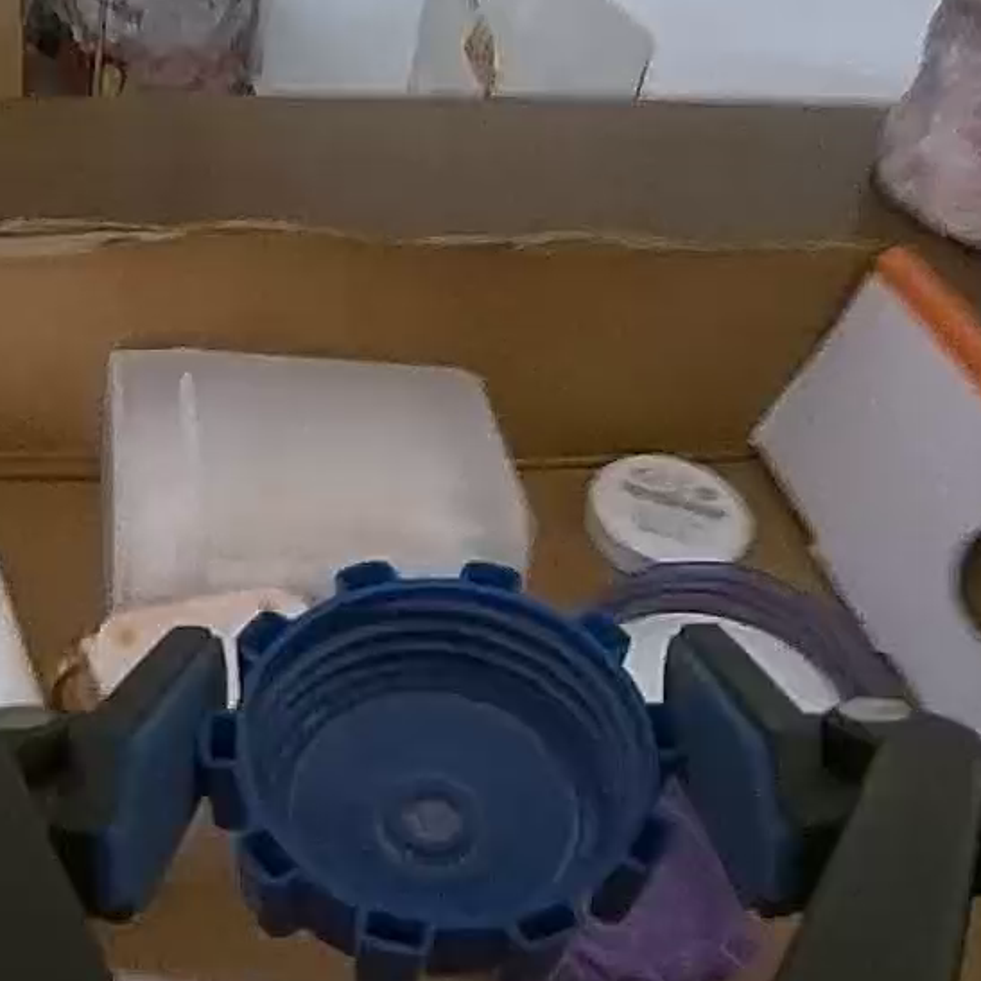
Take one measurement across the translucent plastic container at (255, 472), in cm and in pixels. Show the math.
Physical size ≈ 8.3 cm
Edges: (108, 480), (509, 455)
Apparent size = √((509 - 108)² + (480 - 455)²) = 402 px
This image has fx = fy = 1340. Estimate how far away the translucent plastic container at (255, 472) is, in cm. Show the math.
Distance = focal length · physical size / apparent size = 1340 · 8.3 / 402 = 27.7 cm
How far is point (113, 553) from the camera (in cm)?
24.4
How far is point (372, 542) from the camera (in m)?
0.26
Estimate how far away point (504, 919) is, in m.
0.12
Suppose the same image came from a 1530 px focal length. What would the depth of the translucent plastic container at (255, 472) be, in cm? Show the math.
Distance = focal length · physical size / apparent size = 1530 · 8.3 / 402 = 31.6 cm
